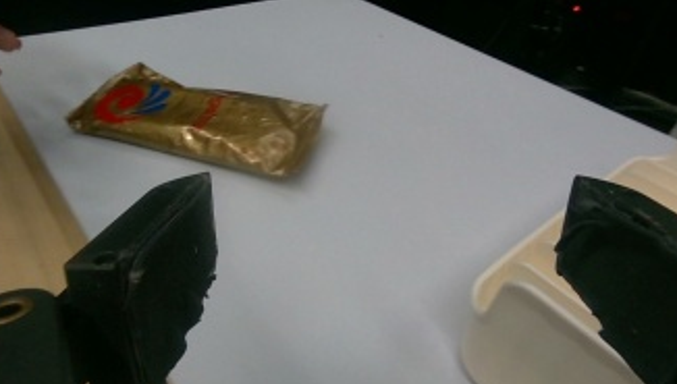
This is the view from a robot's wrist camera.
### Give me the range from the camera to point (665, 382).
[A] 65 mm [B] 33 mm [C] 16 mm [D] 130 mm
[A] 65 mm

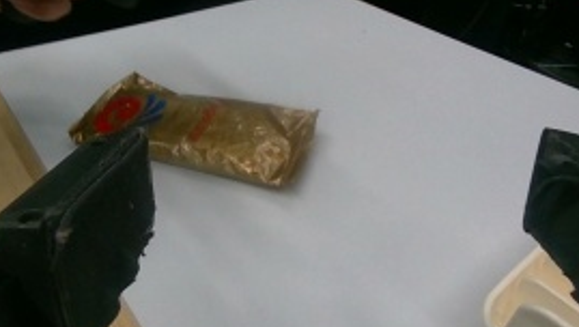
### Give me the range from the camera to point (153, 82).
[A] 449 mm [B] 1556 mm [C] 836 mm
[A] 449 mm

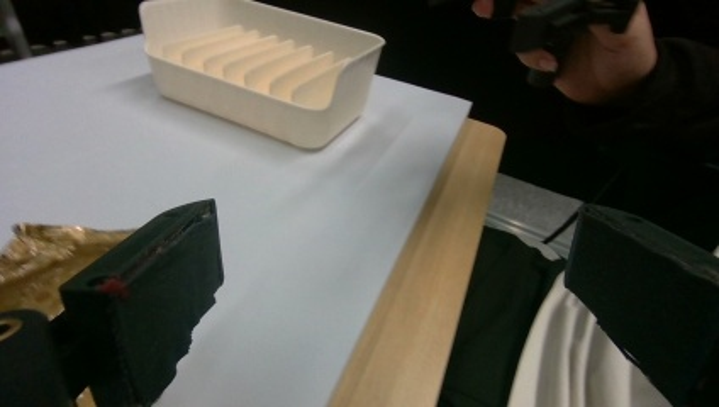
### Give me the range from the camera to point (73, 172).
[A] 147 mm [B] 73 mm [C] 298 mm
[C] 298 mm

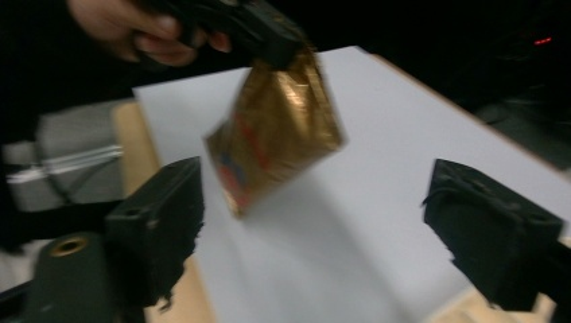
### Give me the range from the camera to point (100, 42).
[A] 229 mm [B] 859 mm [C] 444 mm
[A] 229 mm

